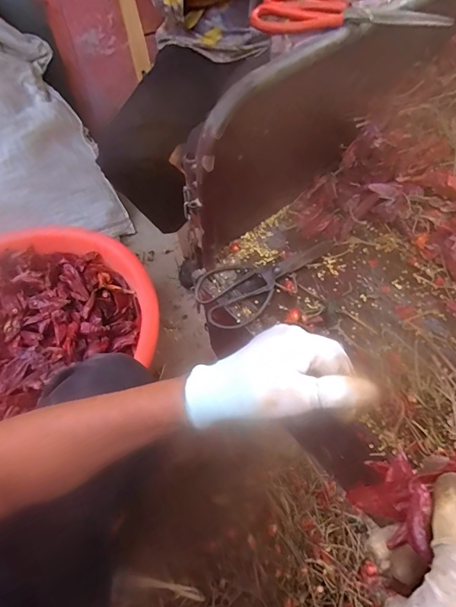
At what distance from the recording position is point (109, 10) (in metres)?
1.035

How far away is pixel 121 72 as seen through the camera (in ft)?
3.686

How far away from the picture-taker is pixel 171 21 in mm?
770

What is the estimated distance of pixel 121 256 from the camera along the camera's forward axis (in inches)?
32.66

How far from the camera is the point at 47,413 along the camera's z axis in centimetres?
31.8

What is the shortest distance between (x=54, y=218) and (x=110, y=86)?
45.8 cm

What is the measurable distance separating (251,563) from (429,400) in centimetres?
44.3

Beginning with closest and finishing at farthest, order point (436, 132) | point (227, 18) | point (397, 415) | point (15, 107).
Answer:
point (397, 415)
point (436, 132)
point (227, 18)
point (15, 107)

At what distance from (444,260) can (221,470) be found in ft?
1.696

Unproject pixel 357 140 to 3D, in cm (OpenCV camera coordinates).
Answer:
(19.3, -24.2, 59.2)

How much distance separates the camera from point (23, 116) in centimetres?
94.2

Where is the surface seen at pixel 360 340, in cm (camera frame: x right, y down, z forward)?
(16.1, 4.6, 46.5)

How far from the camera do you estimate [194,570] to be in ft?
2.036

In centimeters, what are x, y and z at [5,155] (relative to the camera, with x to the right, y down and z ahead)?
(-53.6, -35.2, 90.5)

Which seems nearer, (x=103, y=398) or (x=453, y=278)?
(x=103, y=398)

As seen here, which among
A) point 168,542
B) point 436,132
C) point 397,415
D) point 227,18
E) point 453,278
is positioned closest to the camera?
point 397,415

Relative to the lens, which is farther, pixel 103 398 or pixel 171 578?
pixel 171 578

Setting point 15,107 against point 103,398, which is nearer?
point 103,398

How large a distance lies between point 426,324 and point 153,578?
0.596m

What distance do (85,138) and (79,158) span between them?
7.2cm

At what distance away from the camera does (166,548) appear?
636mm

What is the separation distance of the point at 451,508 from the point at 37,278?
81.2 centimetres

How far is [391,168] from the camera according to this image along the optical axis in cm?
55.9
